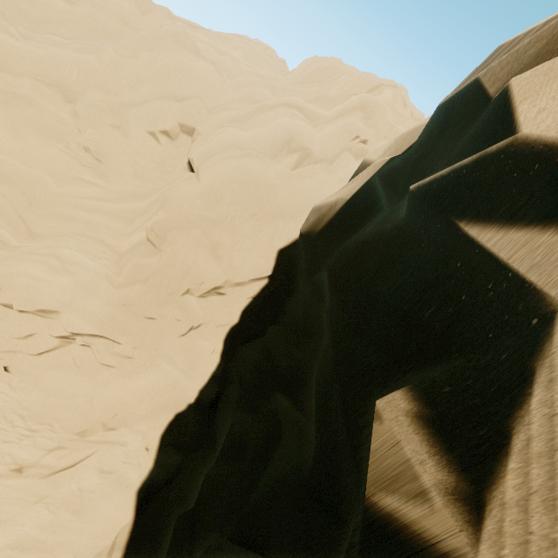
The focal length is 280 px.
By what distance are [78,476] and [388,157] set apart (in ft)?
36.1

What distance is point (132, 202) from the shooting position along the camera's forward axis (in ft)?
36.3

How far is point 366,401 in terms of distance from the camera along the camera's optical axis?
6.20 ft

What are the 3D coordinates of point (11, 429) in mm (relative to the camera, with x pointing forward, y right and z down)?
(8484, -8126, 4574)

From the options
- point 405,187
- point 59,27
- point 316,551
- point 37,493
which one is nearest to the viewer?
point 316,551

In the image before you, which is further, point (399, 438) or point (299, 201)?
point (299, 201)

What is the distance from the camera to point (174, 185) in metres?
10.5

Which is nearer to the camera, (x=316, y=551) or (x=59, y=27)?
(x=316, y=551)

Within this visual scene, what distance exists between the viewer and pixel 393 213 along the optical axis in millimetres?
2619

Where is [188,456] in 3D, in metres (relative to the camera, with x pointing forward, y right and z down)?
(8.73, -2.82, 5.55)

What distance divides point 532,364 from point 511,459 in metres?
0.32

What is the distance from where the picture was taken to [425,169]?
249 centimetres

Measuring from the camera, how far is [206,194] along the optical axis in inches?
370

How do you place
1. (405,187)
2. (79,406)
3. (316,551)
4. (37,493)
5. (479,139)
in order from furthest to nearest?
1. (79,406)
2. (37,493)
3. (405,187)
4. (316,551)
5. (479,139)

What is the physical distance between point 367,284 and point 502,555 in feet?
5.56

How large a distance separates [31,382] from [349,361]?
11.7 m

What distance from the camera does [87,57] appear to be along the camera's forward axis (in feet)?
36.3

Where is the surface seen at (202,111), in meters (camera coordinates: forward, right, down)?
(11.15, -3.05, -6.71)

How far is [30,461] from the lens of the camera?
7988 mm

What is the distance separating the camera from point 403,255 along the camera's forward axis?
1.99 meters

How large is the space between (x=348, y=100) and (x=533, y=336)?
12.1 metres

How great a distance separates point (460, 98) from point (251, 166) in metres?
7.74

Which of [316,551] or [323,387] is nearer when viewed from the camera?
[316,551]
